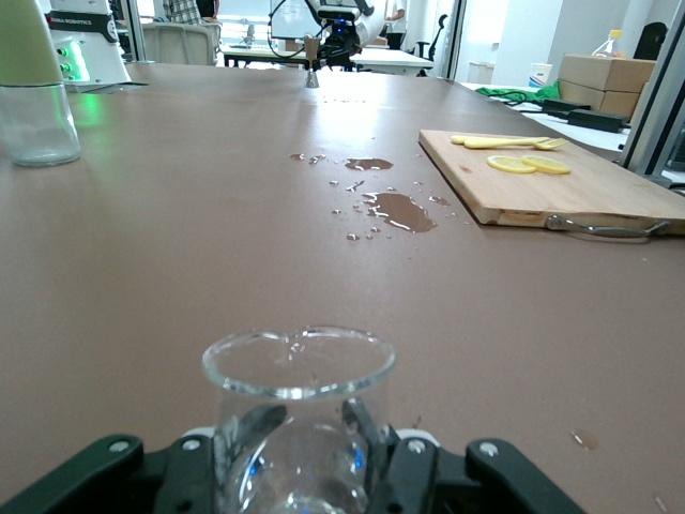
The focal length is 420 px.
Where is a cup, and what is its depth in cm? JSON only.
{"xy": [301, 431], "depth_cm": 12.5}
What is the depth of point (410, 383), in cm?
20.4
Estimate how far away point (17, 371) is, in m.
0.197
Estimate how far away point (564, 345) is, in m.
0.237
